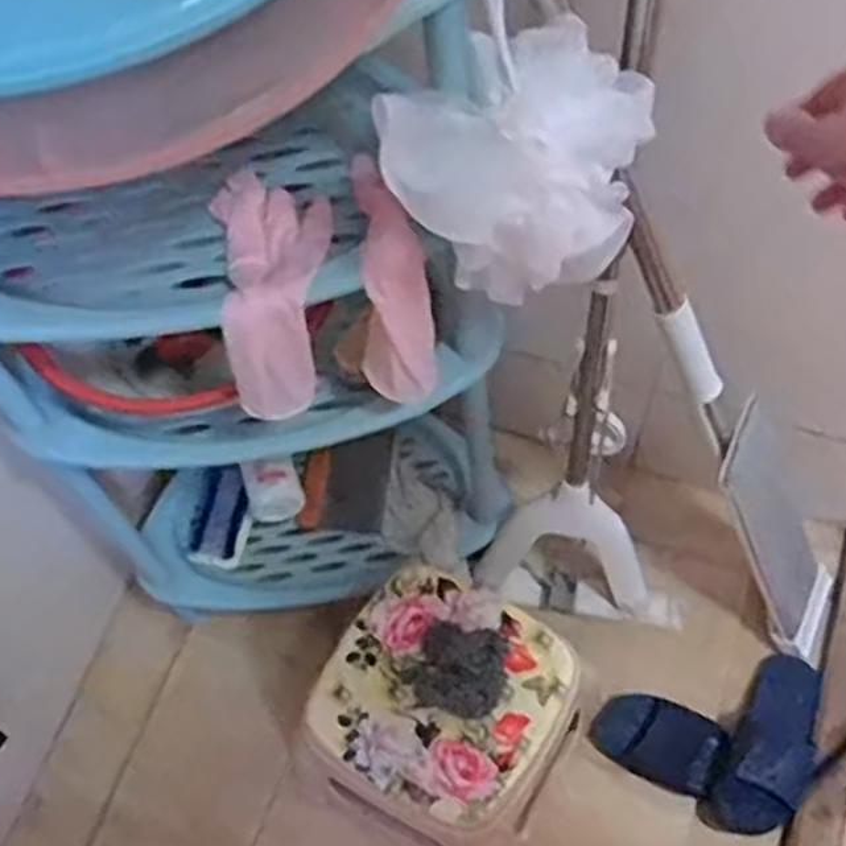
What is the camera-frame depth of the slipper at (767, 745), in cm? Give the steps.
Edge pixels: (807, 662), (734, 835)
True size parallel to the image plane ≈ 22.9 cm
Size in pixels = √((807 - 734)² + (835 - 662)²) = 188 px
Focal length ≈ 1000 px
Depth = focal length · true size / size in pixels = 1000 · 22.9 / 188 = 121.8 cm
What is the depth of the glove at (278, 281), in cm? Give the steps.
Edge pixels: (258, 177), (258, 420)
True size parallel to the image plane ≈ 19.5 cm
Size in pixels = 420 - 177 = 243 px
Depth = focal length · true size / size in pixels = 1000 · 19.5 / 243 = 80.2 cm
